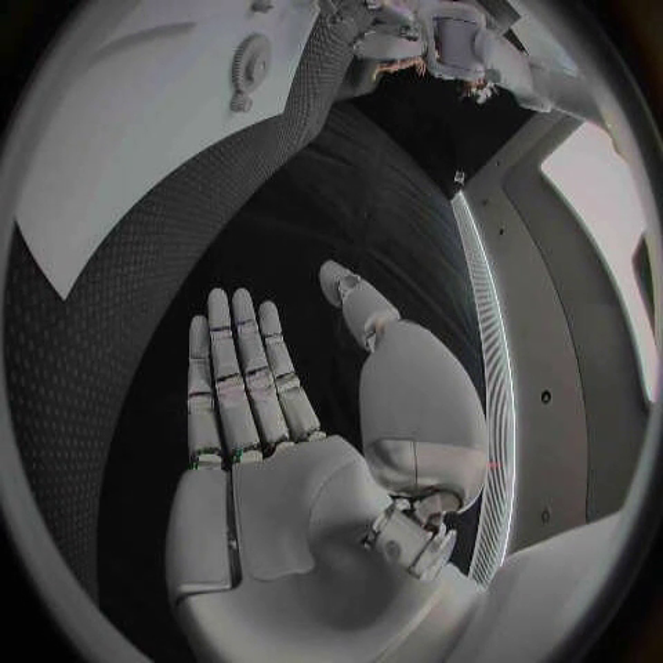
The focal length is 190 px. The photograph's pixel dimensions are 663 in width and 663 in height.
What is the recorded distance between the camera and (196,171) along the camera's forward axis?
0.526 ft

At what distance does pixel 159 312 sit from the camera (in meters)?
0.207

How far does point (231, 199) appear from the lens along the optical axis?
0.286 m

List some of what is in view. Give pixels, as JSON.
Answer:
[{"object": "board", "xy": [111, 138]}]

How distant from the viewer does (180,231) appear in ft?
0.611

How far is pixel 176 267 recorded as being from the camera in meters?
0.211
